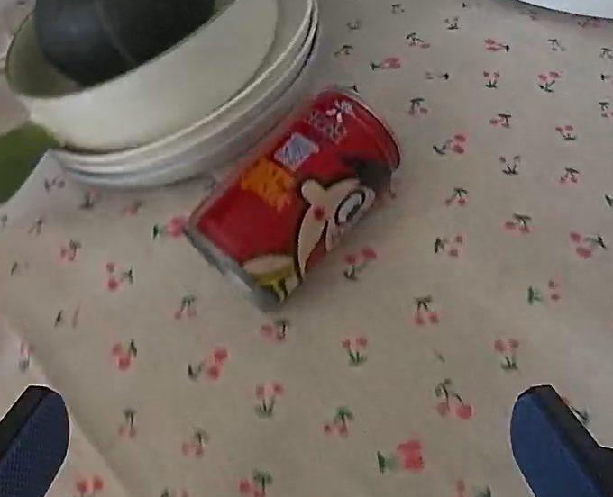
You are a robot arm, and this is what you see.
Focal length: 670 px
Is pixel (32,413) farther from the camera than pixel (449,483), or is it the other way around?
[A] pixel (449,483)
[B] pixel (32,413)
A
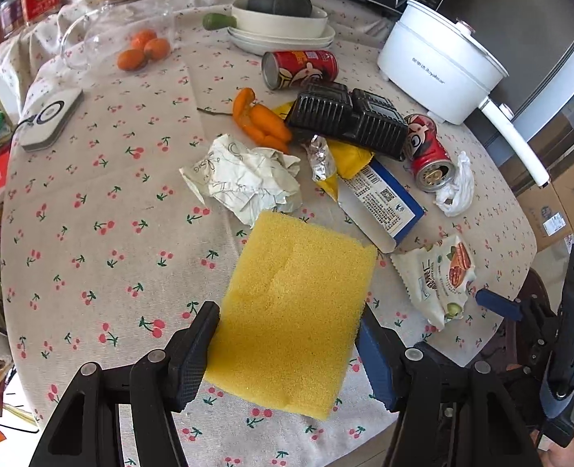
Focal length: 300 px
Is pixel (449,71) farther from the camera than pixel (382,85), or is it the other way around?
[A] pixel (449,71)
[B] pixel (382,85)
B
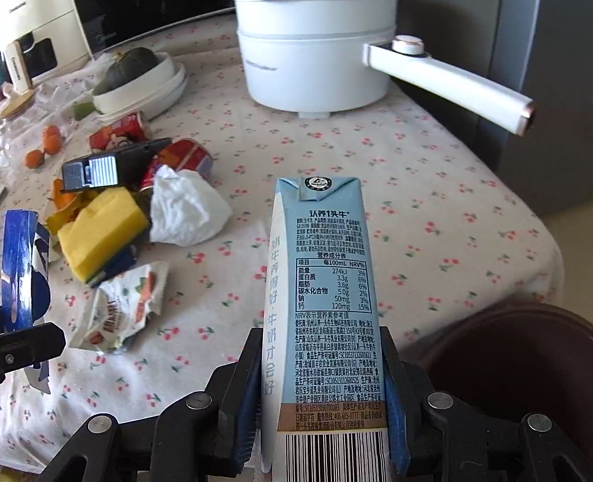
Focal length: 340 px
Is pixel (343,325) farther from the camera than pixel (403,166), or is it the other way around?
[A] pixel (403,166)
[B] pixel (343,325)
A
